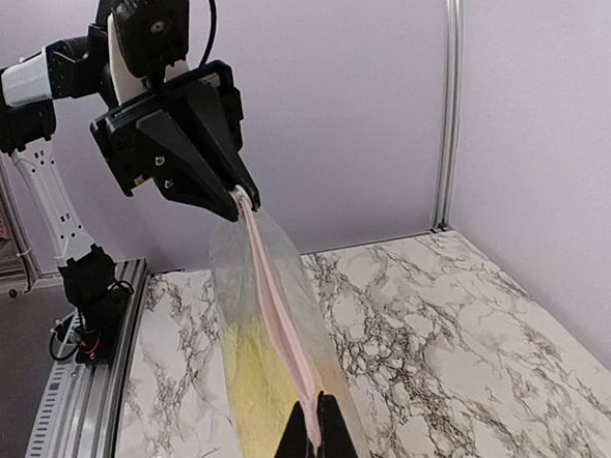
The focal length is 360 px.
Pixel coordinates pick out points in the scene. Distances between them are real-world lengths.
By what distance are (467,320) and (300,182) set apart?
1.442 ft

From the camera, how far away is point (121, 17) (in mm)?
130

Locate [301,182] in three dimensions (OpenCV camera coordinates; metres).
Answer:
(-0.009, -0.099, 0.767)

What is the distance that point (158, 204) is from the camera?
72.4 centimetres

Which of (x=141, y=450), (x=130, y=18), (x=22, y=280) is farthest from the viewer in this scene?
(x=22, y=280)

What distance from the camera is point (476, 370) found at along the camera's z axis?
1.453ft

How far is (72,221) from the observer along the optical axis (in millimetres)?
461

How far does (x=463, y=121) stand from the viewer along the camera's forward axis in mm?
749

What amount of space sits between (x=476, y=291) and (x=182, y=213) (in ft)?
2.035

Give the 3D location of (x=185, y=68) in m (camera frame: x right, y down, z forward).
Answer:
(-0.080, -0.107, 0.213)

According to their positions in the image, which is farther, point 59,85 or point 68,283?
point 68,283

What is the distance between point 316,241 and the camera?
2.744ft

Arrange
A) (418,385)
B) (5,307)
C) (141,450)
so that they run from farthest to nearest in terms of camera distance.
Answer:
1. (5,307)
2. (418,385)
3. (141,450)

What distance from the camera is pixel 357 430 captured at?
0.367 metres

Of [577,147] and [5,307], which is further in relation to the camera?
[5,307]

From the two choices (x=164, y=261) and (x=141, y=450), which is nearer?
(x=141, y=450)

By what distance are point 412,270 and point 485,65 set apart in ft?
1.502

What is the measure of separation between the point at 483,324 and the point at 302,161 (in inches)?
18.87

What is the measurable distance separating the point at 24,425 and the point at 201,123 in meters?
0.510

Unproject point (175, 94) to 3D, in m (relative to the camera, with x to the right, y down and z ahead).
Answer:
(-0.080, -0.083, 0.200)

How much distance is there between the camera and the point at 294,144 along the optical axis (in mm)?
729

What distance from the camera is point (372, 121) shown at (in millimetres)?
748

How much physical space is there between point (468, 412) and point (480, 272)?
342mm
